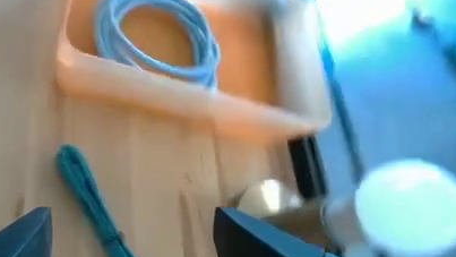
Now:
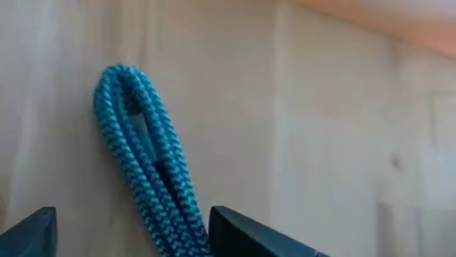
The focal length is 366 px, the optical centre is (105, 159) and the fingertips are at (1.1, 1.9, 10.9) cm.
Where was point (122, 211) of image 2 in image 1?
[69, 206]
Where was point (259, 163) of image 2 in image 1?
[127, 184]
